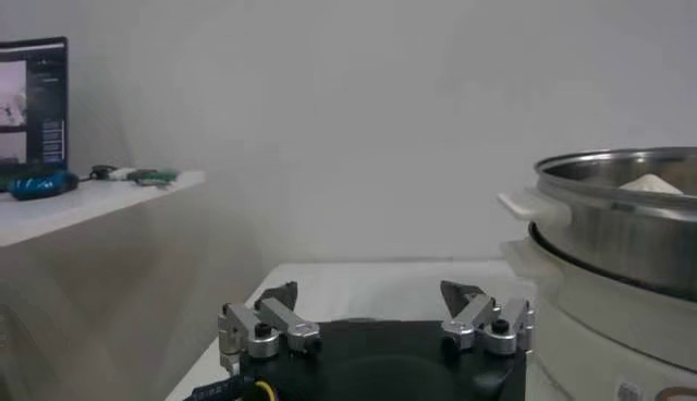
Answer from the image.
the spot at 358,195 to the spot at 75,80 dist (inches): 24.8
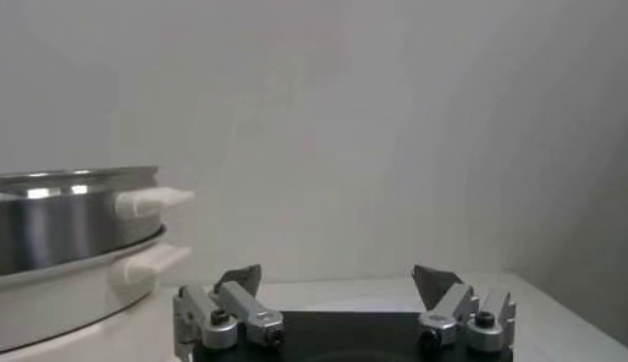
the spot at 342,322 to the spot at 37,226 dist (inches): 10.4
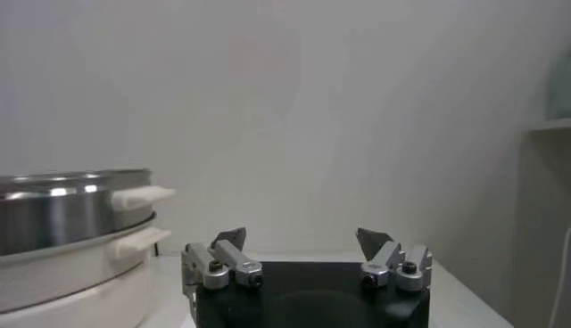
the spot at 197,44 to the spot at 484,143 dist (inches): 27.9
